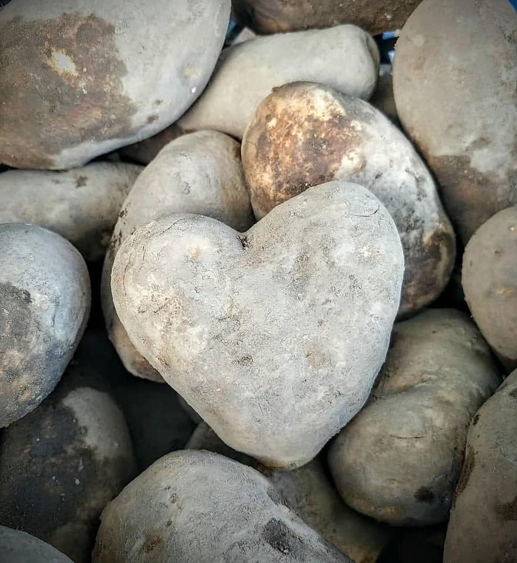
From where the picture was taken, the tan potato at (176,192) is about 29 cm away.
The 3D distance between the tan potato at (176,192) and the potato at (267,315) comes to 6 cm.
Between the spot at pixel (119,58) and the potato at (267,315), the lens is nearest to the potato at (267,315).
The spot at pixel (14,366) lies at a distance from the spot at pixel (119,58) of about 10 cm.
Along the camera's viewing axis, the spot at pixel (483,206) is 30 cm out.
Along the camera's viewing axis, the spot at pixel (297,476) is 28 cm out.
